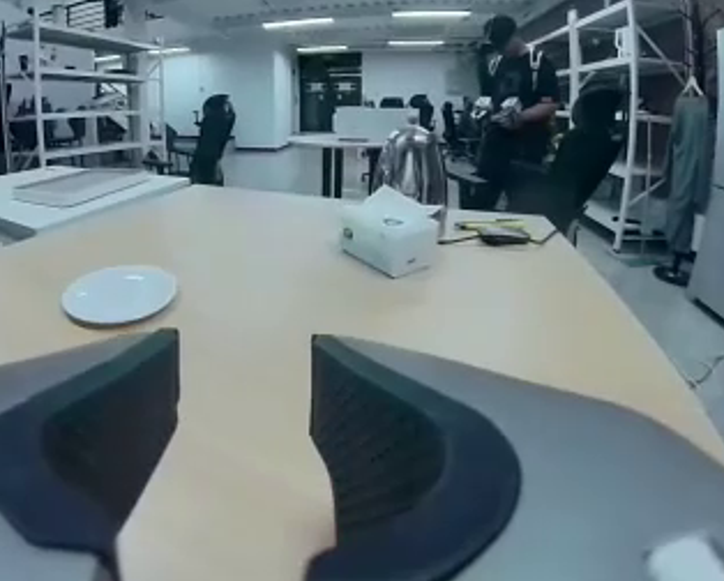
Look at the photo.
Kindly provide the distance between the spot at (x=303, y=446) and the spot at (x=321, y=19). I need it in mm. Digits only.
5290
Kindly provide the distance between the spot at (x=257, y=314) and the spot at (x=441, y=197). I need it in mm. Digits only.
430
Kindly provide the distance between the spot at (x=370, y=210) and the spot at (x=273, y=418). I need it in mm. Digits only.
373
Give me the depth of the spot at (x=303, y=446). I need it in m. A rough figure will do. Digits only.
0.28
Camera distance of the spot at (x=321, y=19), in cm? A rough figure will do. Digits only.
391
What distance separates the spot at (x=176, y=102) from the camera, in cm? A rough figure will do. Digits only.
447
